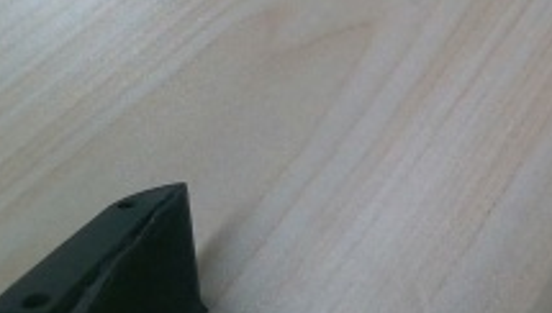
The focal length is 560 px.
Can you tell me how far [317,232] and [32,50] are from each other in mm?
81

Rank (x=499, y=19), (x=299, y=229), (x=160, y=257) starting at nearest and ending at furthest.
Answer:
1. (x=160, y=257)
2. (x=299, y=229)
3. (x=499, y=19)

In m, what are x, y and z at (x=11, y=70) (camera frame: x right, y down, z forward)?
(-0.058, -0.019, 0.137)

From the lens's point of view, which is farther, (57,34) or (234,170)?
(57,34)

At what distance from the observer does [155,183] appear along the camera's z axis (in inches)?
4.59

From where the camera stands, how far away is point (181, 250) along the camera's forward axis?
8.7 centimetres

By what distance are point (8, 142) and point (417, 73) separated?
0.09m

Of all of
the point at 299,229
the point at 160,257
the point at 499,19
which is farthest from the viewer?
the point at 499,19

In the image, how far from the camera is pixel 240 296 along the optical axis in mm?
101

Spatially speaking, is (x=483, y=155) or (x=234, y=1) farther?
(x=234, y=1)

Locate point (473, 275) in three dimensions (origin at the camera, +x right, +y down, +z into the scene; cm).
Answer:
(3.6, 2.2, 9.6)

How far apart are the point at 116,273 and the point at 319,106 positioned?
0.06 m

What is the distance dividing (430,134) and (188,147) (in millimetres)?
50

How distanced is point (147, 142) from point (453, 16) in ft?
0.25

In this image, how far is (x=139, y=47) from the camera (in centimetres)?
13.5

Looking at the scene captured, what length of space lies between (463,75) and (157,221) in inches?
2.94

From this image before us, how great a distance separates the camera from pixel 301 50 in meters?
0.13

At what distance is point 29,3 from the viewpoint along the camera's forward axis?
148 mm

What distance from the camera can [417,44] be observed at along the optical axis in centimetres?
12.6

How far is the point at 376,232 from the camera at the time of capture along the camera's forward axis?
4.07 inches

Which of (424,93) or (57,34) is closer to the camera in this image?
(424,93)

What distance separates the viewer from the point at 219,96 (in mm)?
125

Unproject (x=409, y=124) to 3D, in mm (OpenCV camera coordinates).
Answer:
(28, -7, 115)
